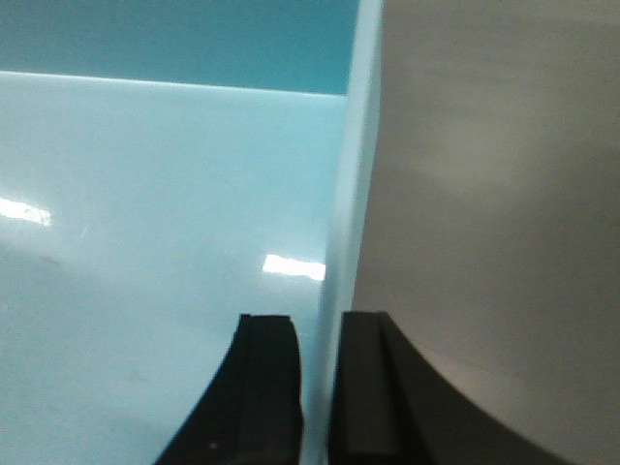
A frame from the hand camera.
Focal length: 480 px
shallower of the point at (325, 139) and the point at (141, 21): the point at (141, 21)
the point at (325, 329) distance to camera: 0.145 m
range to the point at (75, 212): 0.218 m
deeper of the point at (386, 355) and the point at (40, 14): the point at (40, 14)
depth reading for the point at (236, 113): 0.217 m
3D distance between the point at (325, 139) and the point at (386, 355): 0.133 m
